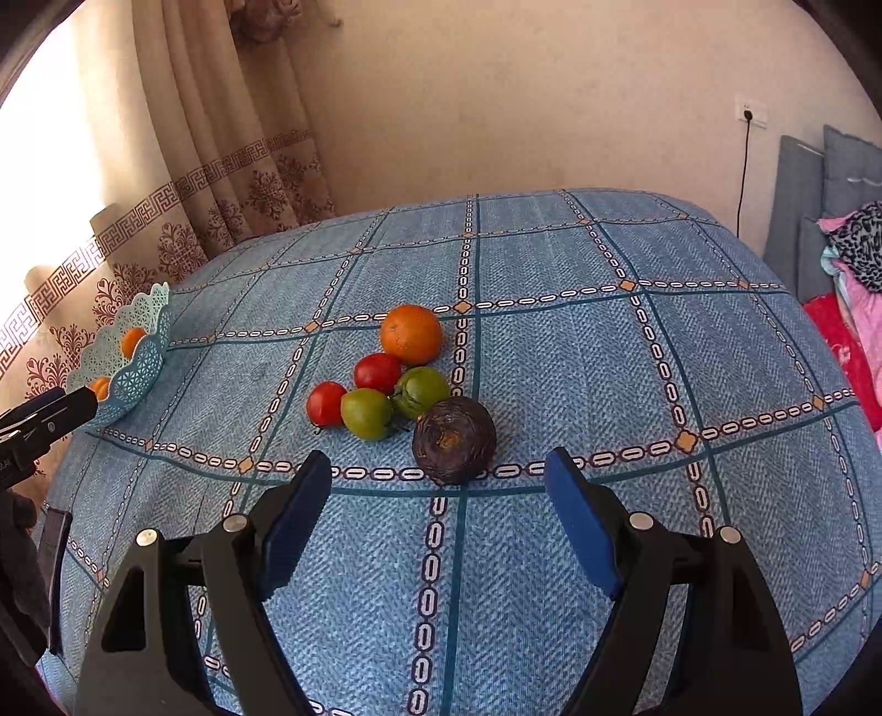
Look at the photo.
[request] What gripper opening do I need for the small orange seen at <412, 336>?
[reply] approximately 39 millimeters
[request] Would the dark brown fruit make it through a 20 millimeters-wide passage?
[reply] no
[request] Compute the depth of the light teal lattice basket in camera coordinates.
[reply] approximately 237 millimeters
[request] The dark brown fruit or the blue checked cloth, farther from camera?
[reply] the blue checked cloth
